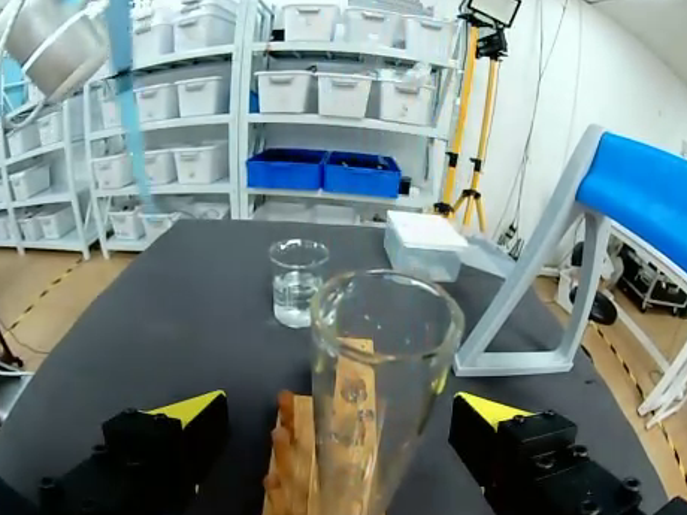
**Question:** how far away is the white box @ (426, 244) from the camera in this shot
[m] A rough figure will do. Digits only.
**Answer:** 0.4

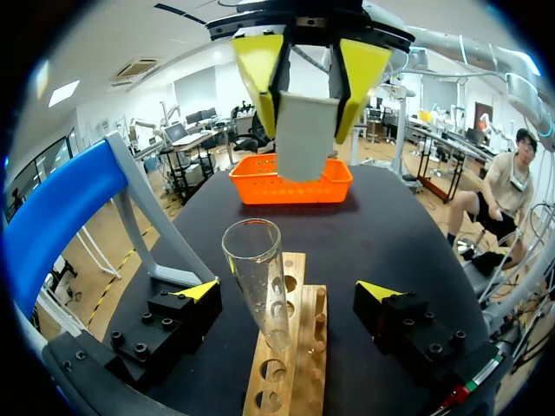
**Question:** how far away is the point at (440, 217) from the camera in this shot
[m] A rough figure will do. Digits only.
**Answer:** 1.5

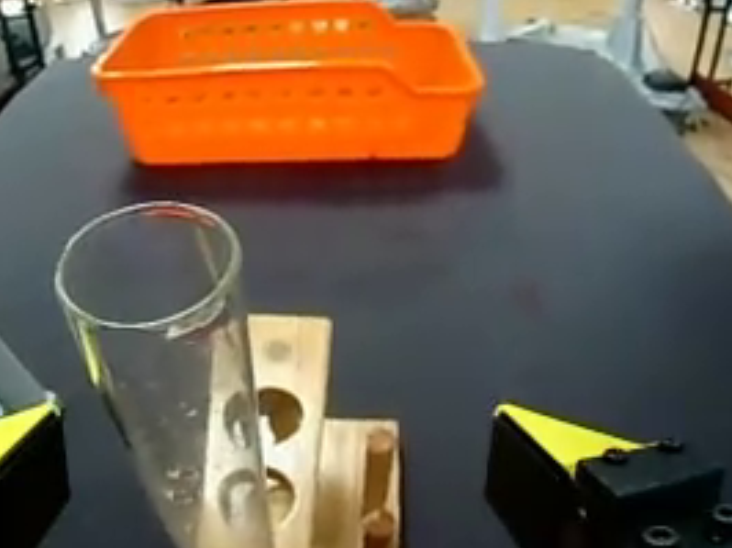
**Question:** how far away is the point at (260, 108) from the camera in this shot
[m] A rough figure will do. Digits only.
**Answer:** 0.4

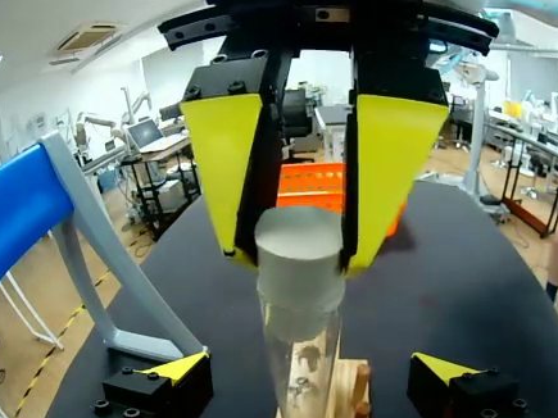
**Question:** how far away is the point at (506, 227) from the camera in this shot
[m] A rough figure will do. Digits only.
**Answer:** 1.6

